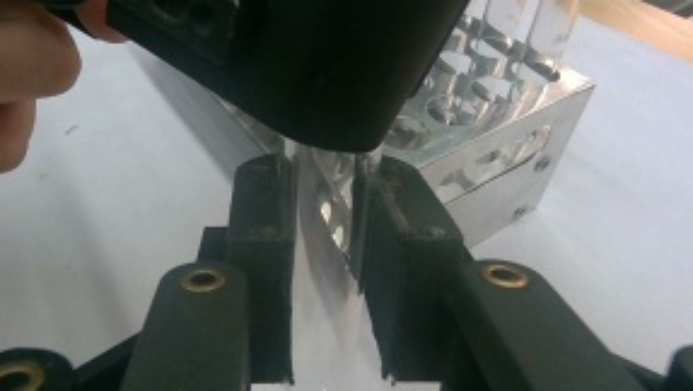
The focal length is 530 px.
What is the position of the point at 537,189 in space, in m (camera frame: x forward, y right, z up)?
(0.255, 0.087, 0.003)

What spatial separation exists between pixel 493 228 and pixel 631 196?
0.269 ft

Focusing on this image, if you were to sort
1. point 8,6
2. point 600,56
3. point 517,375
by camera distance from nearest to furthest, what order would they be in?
1. point 517,375
2. point 8,6
3. point 600,56

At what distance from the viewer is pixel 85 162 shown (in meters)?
0.276

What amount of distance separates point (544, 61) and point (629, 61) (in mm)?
192

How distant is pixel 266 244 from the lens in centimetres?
7.7

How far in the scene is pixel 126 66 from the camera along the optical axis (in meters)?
0.344

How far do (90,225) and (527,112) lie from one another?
0.663ft

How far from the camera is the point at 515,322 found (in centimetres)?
6.6

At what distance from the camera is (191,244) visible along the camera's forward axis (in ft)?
0.795

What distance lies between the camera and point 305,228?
8.5cm

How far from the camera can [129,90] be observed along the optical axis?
32.5 cm

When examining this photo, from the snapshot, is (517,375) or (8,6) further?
(8,6)

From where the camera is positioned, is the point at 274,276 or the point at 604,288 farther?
the point at 604,288

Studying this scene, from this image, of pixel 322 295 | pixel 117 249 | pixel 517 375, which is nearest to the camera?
pixel 517 375

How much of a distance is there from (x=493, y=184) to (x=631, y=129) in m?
0.146

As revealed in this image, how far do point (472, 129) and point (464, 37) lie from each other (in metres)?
0.063

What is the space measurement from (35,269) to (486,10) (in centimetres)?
22.9

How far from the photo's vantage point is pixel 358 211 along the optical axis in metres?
0.088

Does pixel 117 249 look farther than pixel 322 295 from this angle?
Yes

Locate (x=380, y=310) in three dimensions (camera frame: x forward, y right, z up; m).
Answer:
(0.087, 0.005, -0.019)

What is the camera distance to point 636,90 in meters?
0.350

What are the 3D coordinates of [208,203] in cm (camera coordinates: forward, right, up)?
(26.1, -7.0, -0.4)
